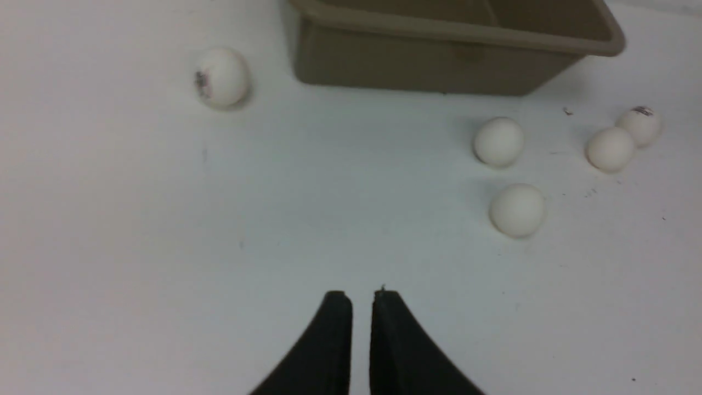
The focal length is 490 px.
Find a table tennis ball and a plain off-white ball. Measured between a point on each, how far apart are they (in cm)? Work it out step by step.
Table tennis ball: at (222, 83), depth ~ 36.0 cm
Plain off-white ball: at (517, 207), depth ~ 39.0 cm
Difference across the image ~ 24.2 cm
Depth difference = 39.0 - 36.0 = 3.0 cm
Distance = sqrt(difference across the image**2 + depth difference**2) = sqrt(24.2**2 + 3.0**2) = 24.4 cm
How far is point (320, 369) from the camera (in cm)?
8.1
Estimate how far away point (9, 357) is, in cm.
25.1
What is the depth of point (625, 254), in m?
0.44
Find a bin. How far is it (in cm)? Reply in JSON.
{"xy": [488, 47], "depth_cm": 37.6}
